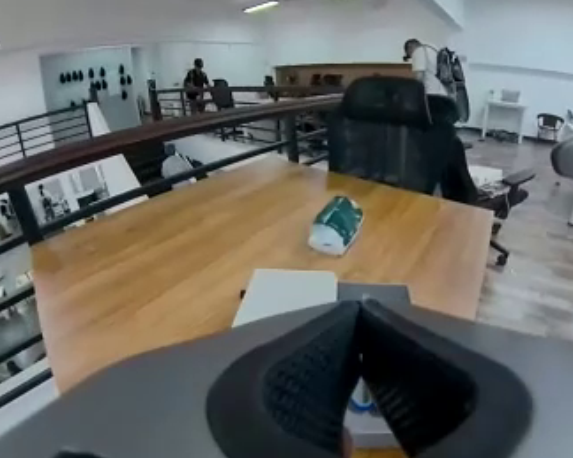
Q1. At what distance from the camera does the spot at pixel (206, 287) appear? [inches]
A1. 22.6 in

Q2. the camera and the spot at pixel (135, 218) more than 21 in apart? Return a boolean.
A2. true

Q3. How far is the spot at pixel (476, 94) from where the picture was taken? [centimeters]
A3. 401.6 cm

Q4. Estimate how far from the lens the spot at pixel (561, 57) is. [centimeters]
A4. 254.5 cm

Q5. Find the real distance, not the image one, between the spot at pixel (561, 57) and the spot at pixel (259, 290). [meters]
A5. 6.269 m

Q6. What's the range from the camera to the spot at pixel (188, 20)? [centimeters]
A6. 488.9 cm

